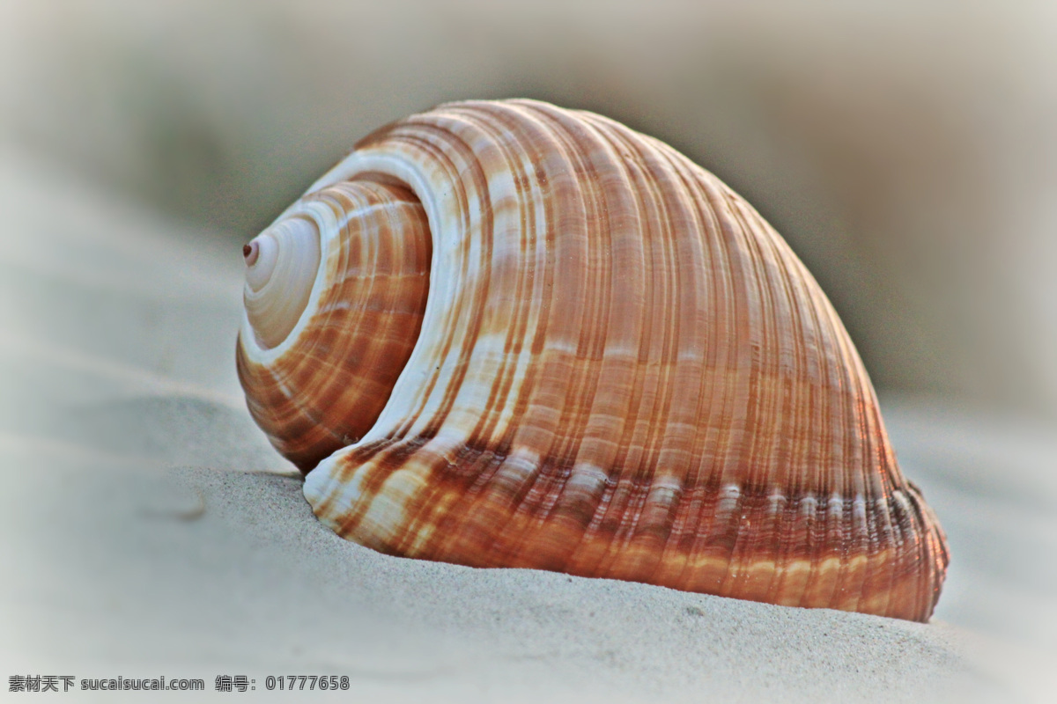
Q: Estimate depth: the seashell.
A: 106 millimeters
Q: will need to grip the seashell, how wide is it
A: 44 millimeters
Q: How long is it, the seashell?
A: 72 millimeters
